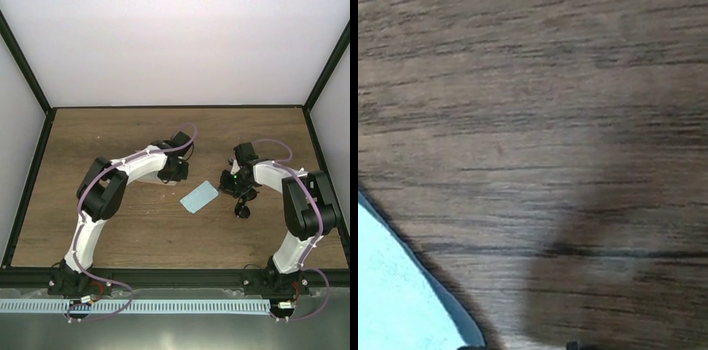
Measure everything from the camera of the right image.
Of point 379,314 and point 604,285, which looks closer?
point 604,285

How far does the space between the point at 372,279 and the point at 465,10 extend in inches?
2.35

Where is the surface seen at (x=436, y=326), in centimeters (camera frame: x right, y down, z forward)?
(-2.0, 3.1, 10.8)

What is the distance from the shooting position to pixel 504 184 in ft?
0.312

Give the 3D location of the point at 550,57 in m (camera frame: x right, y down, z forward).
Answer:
(0.003, -0.019, 0.085)

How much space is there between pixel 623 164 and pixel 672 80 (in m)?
0.015

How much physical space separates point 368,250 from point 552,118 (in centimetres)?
5.0

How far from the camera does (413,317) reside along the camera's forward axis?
0.111 metres

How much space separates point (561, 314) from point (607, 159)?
0.031 metres

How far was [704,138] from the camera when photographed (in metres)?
0.079

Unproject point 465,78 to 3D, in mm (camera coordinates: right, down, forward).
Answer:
(-12, -17, 92)

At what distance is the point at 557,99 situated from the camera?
0.087 metres

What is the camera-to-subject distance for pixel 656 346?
0.092 m

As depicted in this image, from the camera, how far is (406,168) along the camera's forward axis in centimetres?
10.3

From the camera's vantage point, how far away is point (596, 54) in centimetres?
8.2

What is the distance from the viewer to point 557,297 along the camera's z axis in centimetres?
9.7

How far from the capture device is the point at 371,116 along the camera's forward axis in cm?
10.3

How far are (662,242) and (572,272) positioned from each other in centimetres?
1.7

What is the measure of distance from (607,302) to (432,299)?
0.036 m

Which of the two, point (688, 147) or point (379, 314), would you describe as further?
point (379, 314)

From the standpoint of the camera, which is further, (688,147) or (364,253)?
(364,253)
